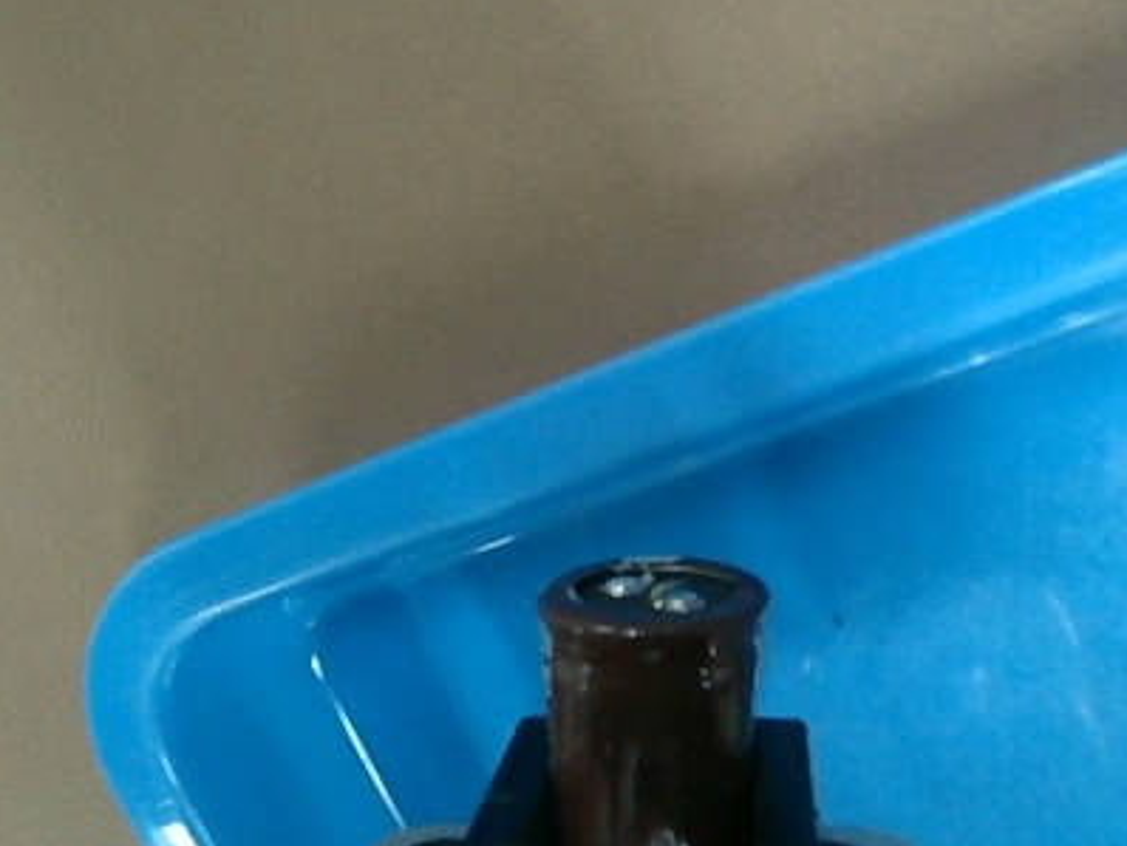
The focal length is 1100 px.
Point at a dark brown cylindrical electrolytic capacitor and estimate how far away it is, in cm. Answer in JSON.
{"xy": [652, 635], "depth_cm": 12.4}
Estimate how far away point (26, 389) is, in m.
0.20
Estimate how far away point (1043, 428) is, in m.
0.16
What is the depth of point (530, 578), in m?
0.19
